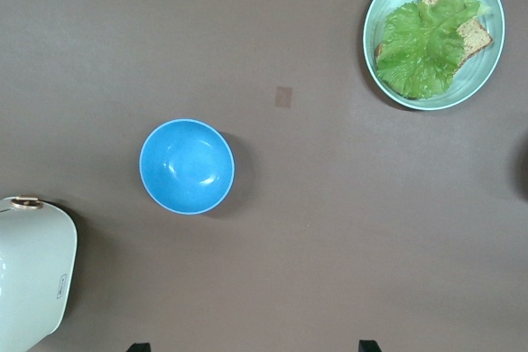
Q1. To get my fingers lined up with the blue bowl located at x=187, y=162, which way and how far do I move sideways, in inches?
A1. left 5.2

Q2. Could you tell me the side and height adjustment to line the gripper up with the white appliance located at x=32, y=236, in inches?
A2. left 12.8; up 0.3

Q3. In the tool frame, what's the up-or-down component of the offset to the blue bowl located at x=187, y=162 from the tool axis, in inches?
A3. up 4.4

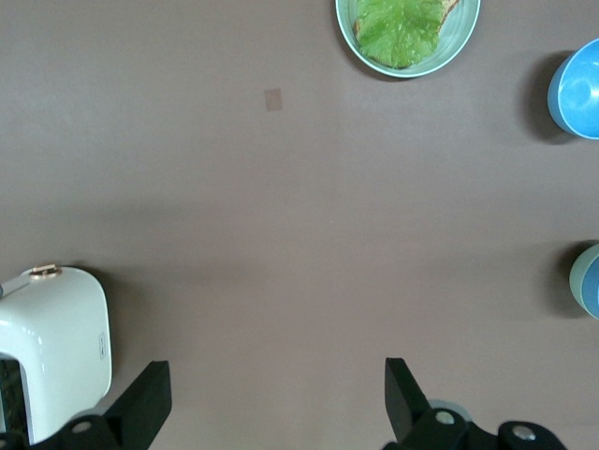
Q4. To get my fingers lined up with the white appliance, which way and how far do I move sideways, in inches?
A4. left 11.9

